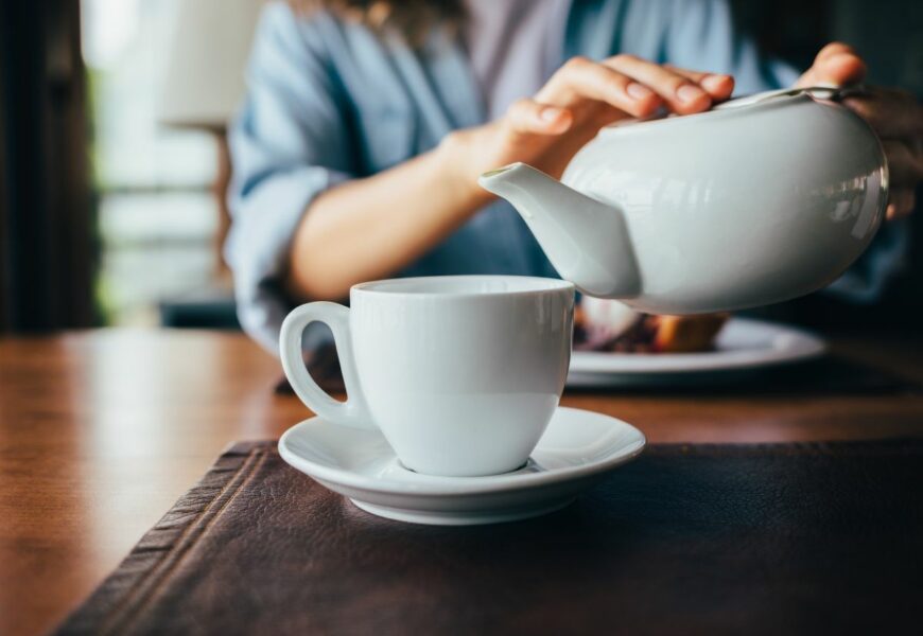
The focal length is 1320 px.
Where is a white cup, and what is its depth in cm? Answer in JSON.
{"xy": [443, 367], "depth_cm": 54.2}
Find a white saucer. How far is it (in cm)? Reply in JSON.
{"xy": [460, 496], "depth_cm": 50.1}
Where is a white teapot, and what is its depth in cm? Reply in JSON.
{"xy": [712, 202], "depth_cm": 54.1}
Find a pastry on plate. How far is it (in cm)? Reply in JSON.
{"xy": [641, 330], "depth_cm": 93.9}
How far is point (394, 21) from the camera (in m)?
1.26
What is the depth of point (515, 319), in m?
0.54
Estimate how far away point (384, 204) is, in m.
1.02
